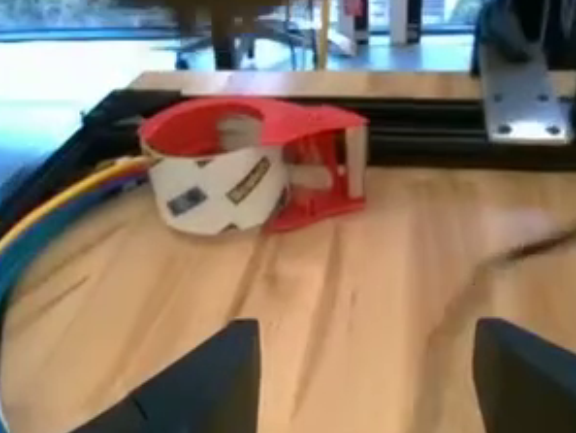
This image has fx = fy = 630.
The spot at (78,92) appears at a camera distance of 287.1 centimetres.
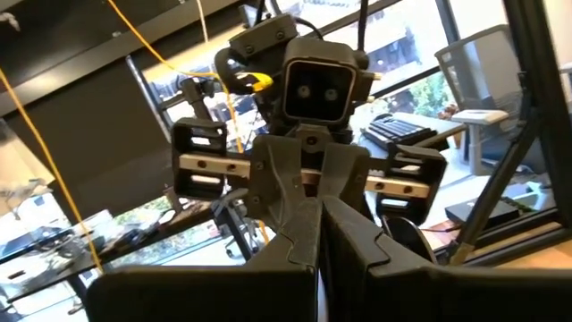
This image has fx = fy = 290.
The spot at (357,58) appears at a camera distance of 20.5 centimetres.
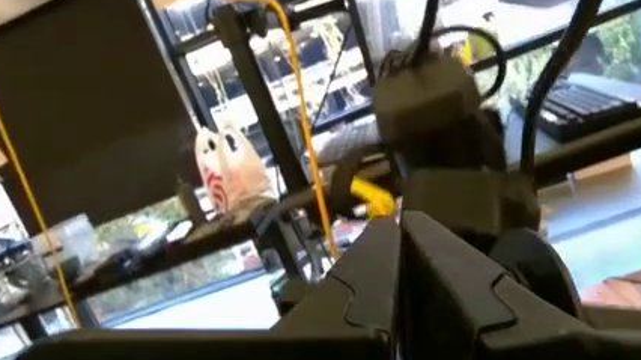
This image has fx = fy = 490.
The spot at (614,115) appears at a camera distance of 81.6 centimetres.
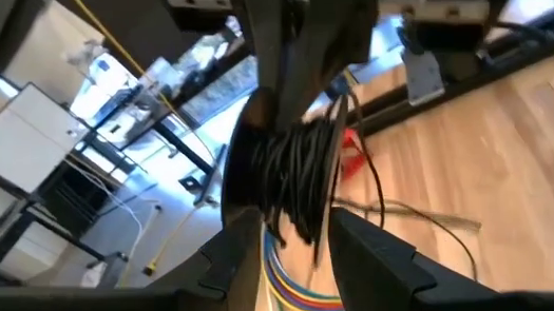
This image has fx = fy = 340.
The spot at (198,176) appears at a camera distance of 311.0 centimetres.
